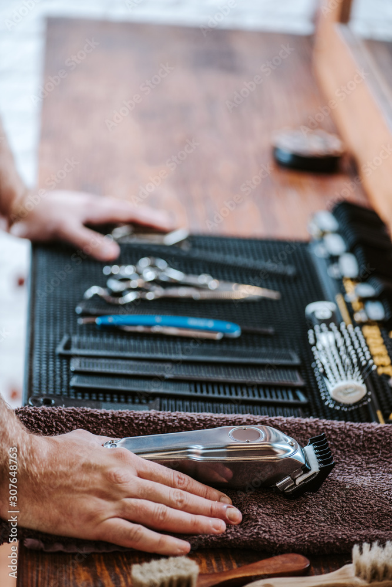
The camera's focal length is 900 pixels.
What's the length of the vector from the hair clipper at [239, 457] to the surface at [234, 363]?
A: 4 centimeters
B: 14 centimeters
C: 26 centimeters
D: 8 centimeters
B
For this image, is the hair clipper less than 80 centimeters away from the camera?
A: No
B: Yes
B
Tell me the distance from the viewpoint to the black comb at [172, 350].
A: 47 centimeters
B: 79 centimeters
B
